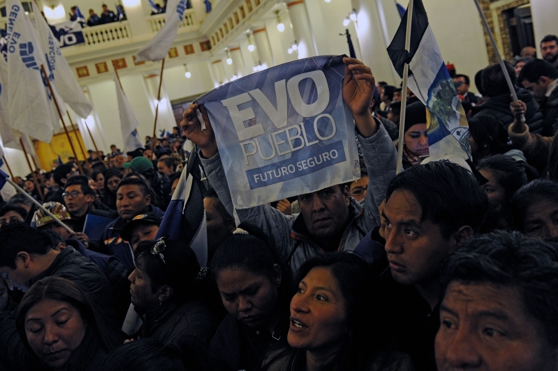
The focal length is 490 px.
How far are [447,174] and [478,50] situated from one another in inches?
426

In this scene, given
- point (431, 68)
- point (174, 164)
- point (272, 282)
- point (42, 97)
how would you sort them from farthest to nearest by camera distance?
point (174, 164) > point (42, 97) > point (431, 68) > point (272, 282)

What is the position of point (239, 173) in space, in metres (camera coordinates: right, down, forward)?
(-0.19, -0.06, 2.37)

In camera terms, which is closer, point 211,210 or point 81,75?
point 211,210

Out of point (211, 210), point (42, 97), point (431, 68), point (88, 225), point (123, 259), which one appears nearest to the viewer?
point (431, 68)

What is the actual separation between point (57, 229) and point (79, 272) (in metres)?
1.48

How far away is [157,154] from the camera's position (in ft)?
32.6

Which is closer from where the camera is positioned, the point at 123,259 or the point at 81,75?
the point at 123,259

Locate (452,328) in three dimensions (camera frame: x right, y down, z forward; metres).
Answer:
(0.38, 0.32, 1.09)

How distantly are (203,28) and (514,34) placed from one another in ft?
52.8

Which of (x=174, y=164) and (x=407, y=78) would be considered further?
(x=174, y=164)

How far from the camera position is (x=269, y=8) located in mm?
14742

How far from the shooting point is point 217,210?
2.84 m

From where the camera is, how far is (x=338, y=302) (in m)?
1.54

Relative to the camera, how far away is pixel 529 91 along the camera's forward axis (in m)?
3.96

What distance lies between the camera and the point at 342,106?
2.20 metres

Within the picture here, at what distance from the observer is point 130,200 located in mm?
3719

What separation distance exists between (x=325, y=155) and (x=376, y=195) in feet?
0.99

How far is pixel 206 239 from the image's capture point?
2.61 meters

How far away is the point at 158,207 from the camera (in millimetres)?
4082

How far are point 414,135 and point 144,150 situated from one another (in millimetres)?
8072

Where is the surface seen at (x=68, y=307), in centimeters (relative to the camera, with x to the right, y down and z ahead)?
(-89, 51, 208)

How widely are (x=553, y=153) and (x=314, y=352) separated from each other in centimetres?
150
